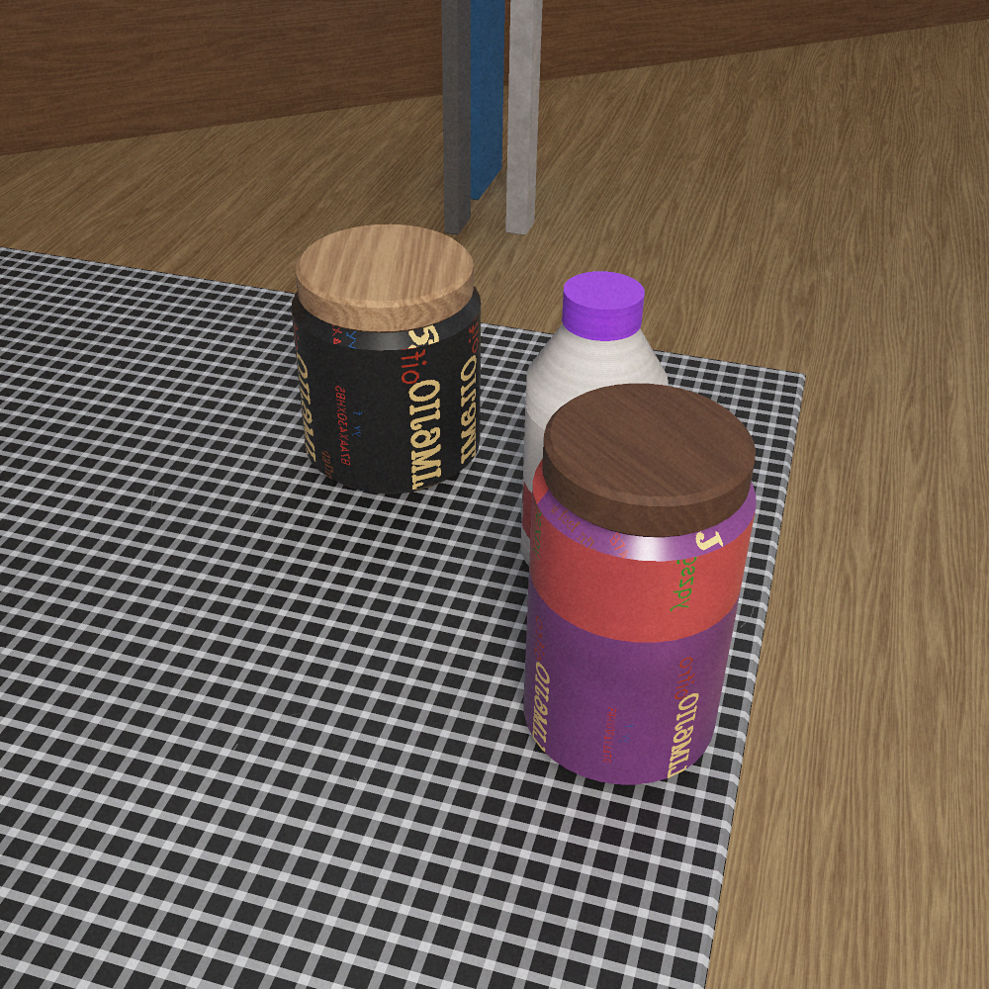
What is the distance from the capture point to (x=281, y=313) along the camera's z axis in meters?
0.680

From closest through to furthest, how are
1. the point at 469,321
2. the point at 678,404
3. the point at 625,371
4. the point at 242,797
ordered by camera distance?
the point at 678,404 → the point at 242,797 → the point at 625,371 → the point at 469,321

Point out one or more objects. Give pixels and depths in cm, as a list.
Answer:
- jar (388, 357): 49.7 cm

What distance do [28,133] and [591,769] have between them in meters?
2.939

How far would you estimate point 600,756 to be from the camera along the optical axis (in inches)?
15.90

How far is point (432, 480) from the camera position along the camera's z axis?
542 millimetres

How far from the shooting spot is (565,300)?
44.2 cm

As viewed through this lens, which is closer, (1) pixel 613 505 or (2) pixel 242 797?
(1) pixel 613 505

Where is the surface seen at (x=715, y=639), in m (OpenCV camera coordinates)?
(0.070, 0.046, 0.382)

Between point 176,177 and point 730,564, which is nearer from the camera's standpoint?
point 730,564

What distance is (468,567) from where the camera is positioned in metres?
0.509

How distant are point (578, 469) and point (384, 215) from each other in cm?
243.4

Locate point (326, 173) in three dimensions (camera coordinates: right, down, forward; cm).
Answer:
(-40.1, -76.8, 286.9)

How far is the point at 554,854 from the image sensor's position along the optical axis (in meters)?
0.395

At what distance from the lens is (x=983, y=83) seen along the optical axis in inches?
135.67

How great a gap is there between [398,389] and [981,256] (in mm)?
2370

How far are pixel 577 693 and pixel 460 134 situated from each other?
2248mm

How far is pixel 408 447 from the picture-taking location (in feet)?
1.728
